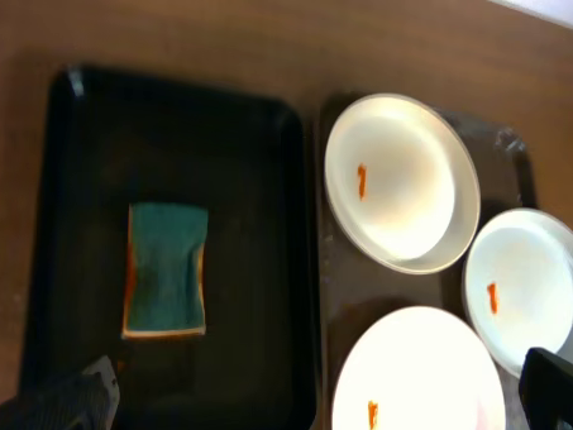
Q: Should the camera pan left to bring the green sponge located at (163,305) to the centre of the shot?
A: yes
Q: Which side edge of the frame is the green sponge located at (163,305) closest to: left or right?
A: left
